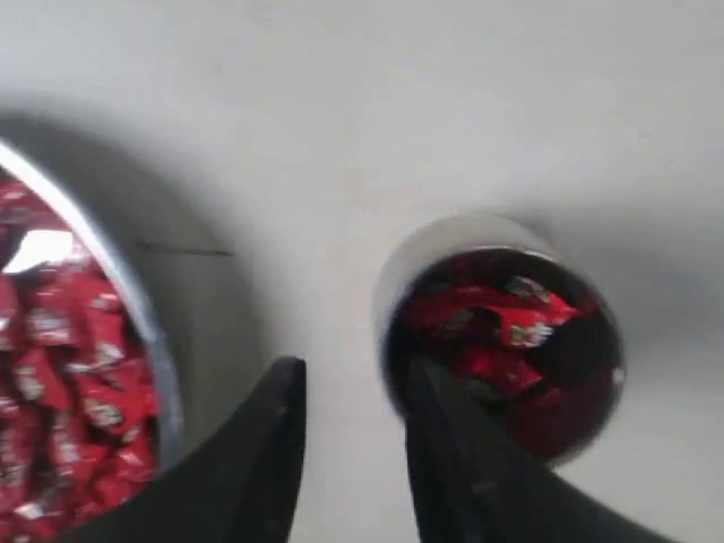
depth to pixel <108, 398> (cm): 22
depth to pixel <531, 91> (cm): 21
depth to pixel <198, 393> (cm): 25
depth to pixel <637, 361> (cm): 23
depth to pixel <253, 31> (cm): 22
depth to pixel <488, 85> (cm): 21
